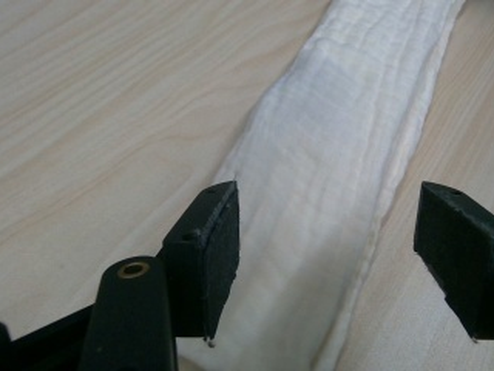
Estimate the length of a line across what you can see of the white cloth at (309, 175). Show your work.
Real span ≈ 7.8 cm
Opposite edges: (235, 148), (389, 204)
Apparent span = sqrt((389 - 235)^2 + (204 - 148)^2) = 164 px
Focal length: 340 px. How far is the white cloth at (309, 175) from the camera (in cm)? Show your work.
Distance = focal length * real span / apparent span = 340 * 7.8 / 164 = 16.2 cm
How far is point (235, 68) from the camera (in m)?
0.186
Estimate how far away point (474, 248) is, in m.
0.075
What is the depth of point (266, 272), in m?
0.138
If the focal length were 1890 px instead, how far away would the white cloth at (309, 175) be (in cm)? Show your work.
Distance = focal length * real span / apparent span = 1890 * 7.8 / 164 = 89.9 cm
